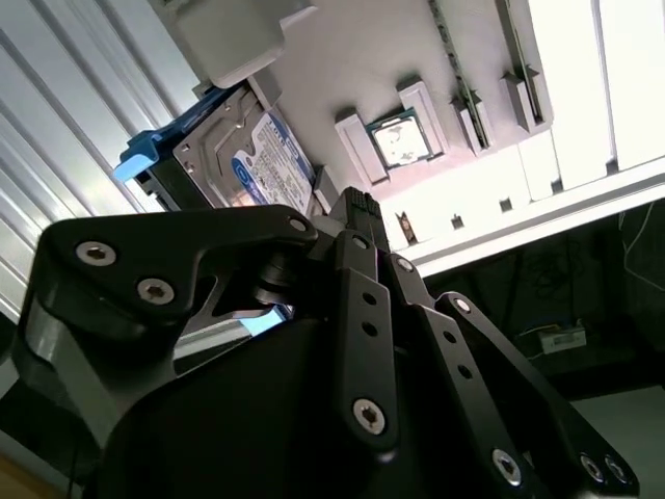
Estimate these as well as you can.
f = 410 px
1. is the spot at pixel (67, 232) further away than 17 cm from cam
A) No B) Yes
A) No
2. dist the spot at pixel (100, 181) to the disk at (261, 160)?
A) 19 cm B) 32 cm C) 7 cm D) 11 cm
A) 19 cm
3. Could you check which is nearer to the camera, the spot at pixel (551, 282) or the spot at pixel (100, 181)?
A) the spot at pixel (551, 282) B) the spot at pixel (100, 181)
B) the spot at pixel (100, 181)
4. For the spot at pixel (110, 149) and the disk at (261, 160), how much farther from the camera is the first?
A) 5 cm B) 31 cm C) 10 cm D) 17 cm
C) 10 cm
5. am i right that the spot at pixel (250, 211) is further from camera than the spot at pixel (138, 123)
A) Yes B) No
B) No
6. Range to the spot at pixel (189, 167)?
A) 16 cm B) 31 cm
A) 16 cm
7. Tell me how far it is between the spot at pixel (67, 232) and the spot at pixel (250, 211).
A) 7 cm B) 4 cm
B) 4 cm
